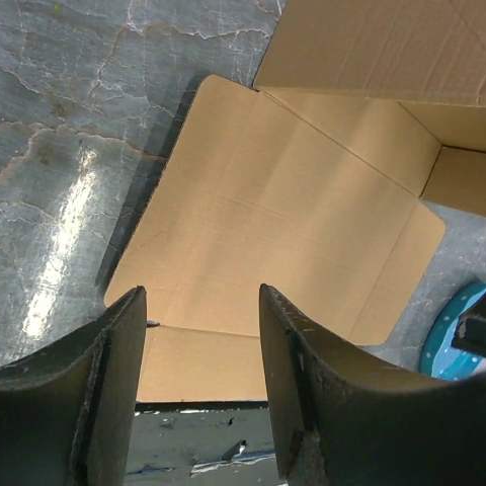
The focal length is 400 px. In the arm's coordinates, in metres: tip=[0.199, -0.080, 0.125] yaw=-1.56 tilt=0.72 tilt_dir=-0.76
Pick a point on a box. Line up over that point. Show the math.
Box: at (388, 120)
Where the gripper would land: (102, 213)
Gap right in the image ≈ 0.263 m
Gap up in the image ≈ 0.043 m
Image right, in the arm's axes = (cos(yaw), sin(yaw)) = (cos(-1.56), sin(-1.56)) = (0.011, -1.000)
Image up, in the arm's axes = (-sin(yaw), cos(yaw)) = (1.000, 0.011)
Move = gap right * image right + gap up * image up = 0.263 * (0.011, -1.000) + 0.043 * (1.000, 0.011) = (0.046, -0.263) m
Goal = tip + move = (0.199, -0.080) + (0.046, -0.263) = (0.245, -0.343) m
Length of the move = sqrt(0.046^2 + (-0.263)^2) = 0.267 m
Lined up already (within 0.02 m)? 0.267 >= 0.02, so no
